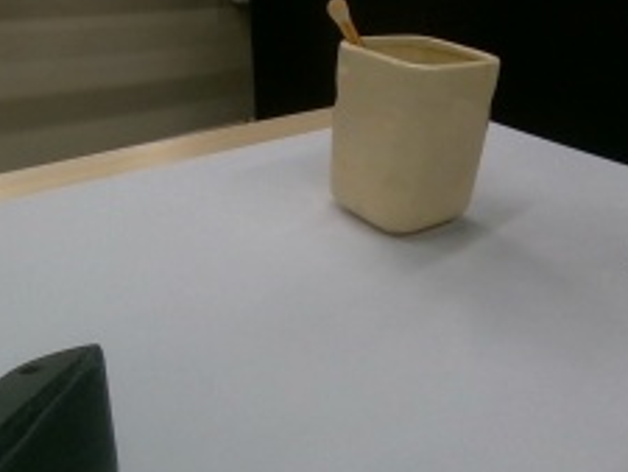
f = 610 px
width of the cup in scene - 10.1 cm
